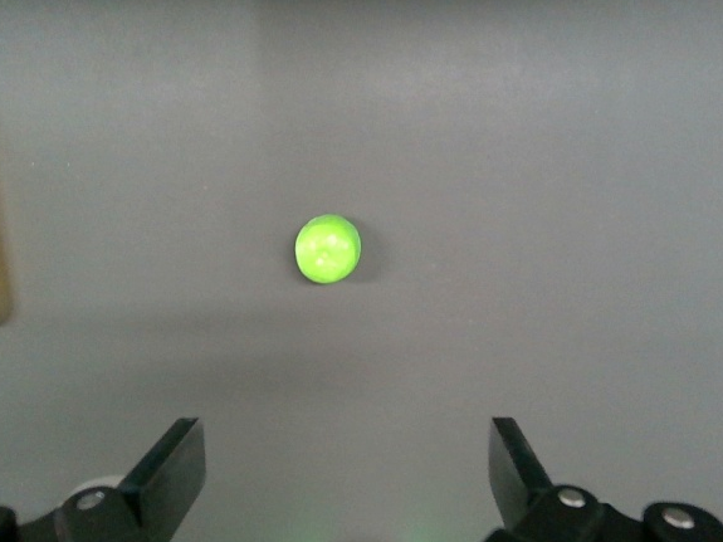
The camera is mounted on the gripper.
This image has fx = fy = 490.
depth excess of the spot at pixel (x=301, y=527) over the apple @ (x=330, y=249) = 6.3 in.
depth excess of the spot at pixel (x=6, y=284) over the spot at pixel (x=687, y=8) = 3.5 in.
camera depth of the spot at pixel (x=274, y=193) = 23.0 in.
